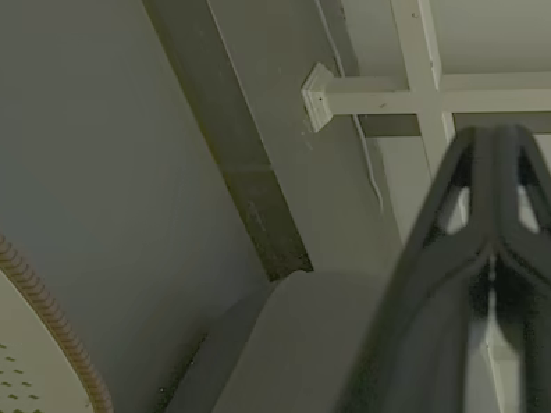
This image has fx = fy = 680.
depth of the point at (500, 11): 1.00 m
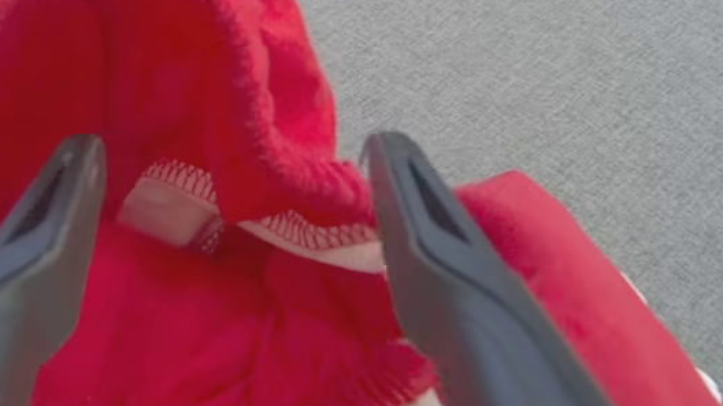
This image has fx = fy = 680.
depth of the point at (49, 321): 0.08 m
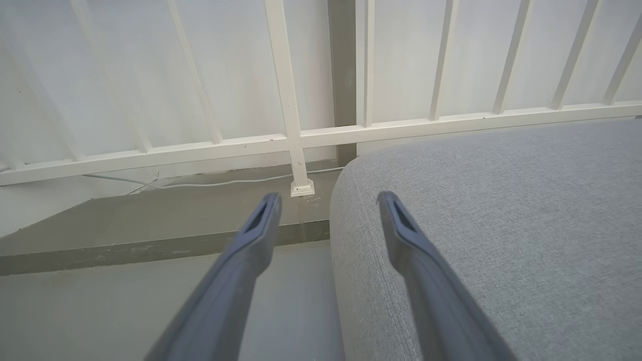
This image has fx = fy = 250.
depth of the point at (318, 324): 0.49 m
